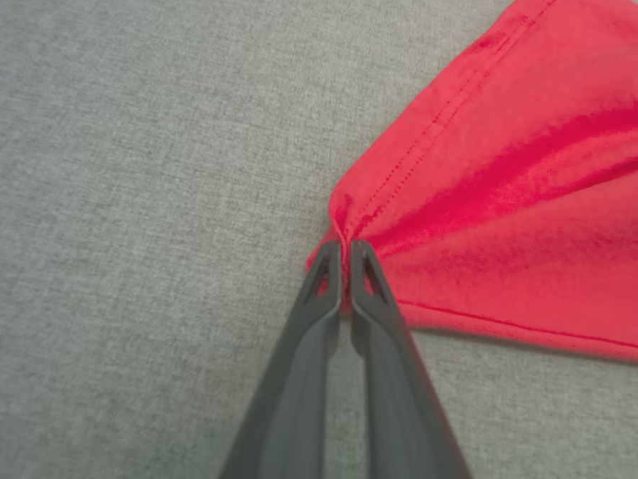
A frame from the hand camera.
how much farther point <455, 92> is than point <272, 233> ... 3.8 cm
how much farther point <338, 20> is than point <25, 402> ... 7.3 cm
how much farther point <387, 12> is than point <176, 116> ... 4.6 cm
